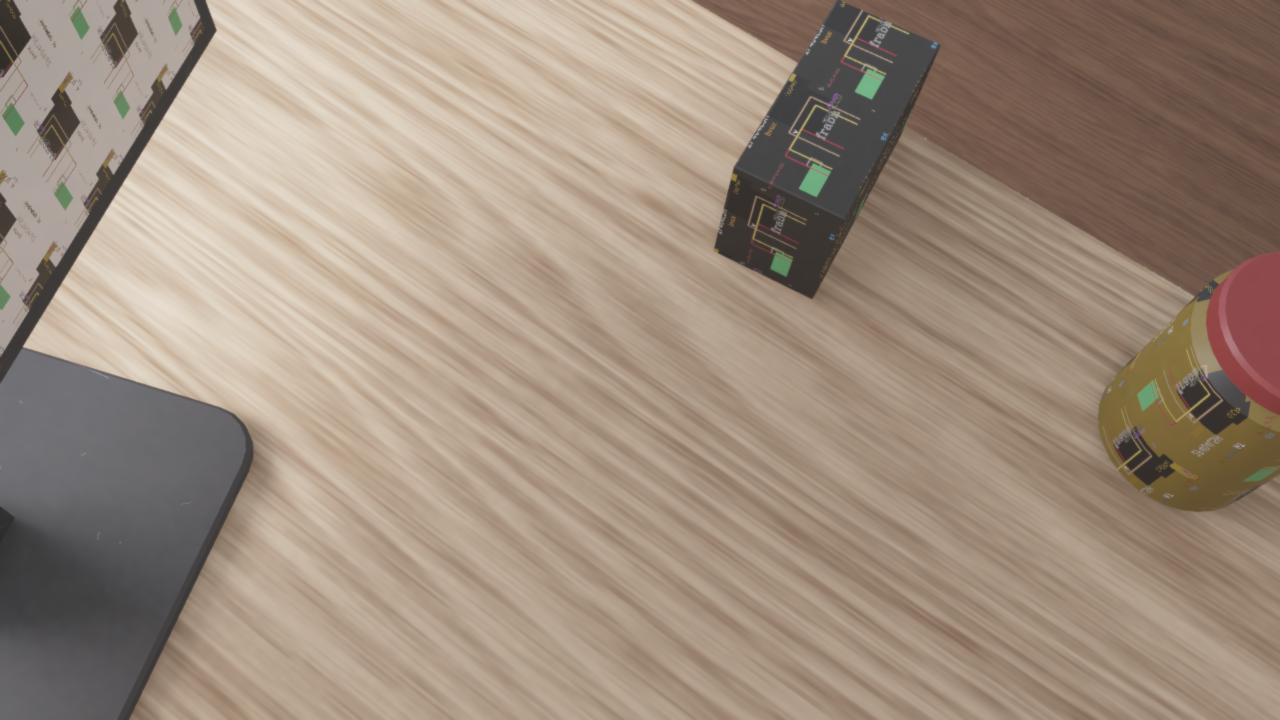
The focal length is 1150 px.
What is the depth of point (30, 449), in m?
0.56
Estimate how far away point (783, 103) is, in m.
0.60
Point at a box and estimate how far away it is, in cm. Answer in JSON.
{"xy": [822, 147], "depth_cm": 58.9}
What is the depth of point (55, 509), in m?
0.55
